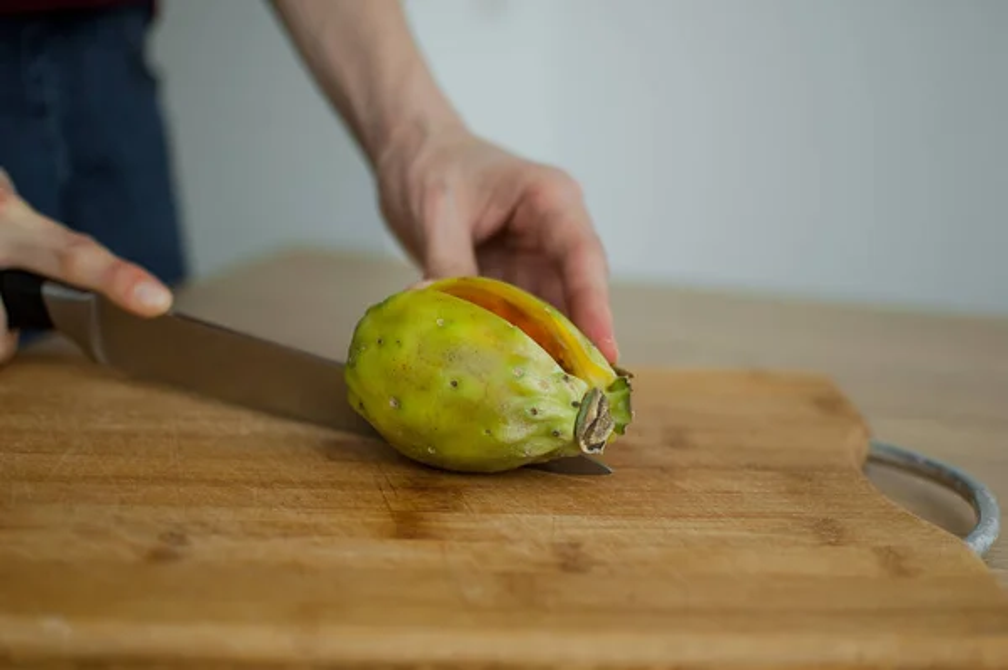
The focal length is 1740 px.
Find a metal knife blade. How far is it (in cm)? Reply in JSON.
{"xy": [207, 360], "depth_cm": 55.1}
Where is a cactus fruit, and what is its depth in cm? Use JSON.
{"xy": [481, 378], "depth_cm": 47.3}
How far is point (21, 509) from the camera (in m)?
0.47
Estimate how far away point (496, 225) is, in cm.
59.6
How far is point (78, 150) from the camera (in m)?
0.70
